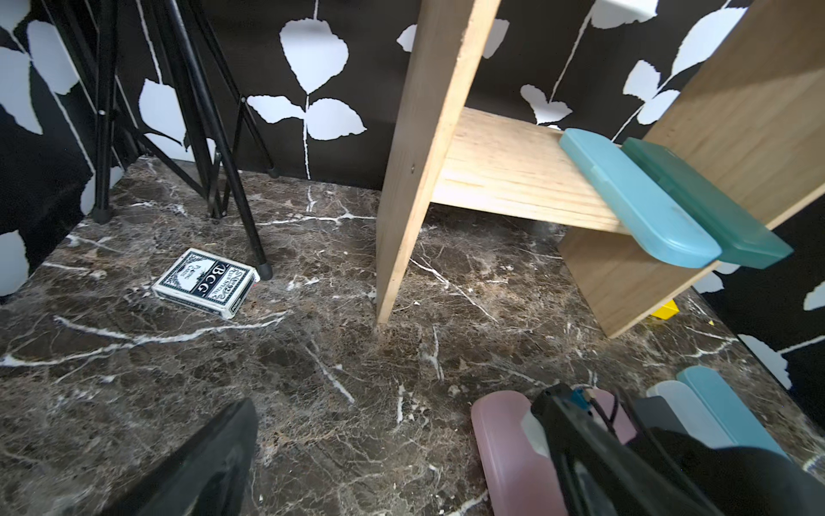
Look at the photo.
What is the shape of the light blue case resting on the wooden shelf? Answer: It is a long, flat rectangle with rounded corners.
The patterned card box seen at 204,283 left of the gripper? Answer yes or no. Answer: Yes.
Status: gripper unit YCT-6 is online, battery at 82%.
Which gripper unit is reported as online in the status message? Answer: The unit reported as online is YCT-6.
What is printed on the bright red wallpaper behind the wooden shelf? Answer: The wallpaper is not red but black, and it is printed with pale leaves on stems.
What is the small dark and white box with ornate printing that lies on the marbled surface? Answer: It is a box of playing cards.
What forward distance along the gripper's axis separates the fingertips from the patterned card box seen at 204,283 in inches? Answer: ~9.4 in.
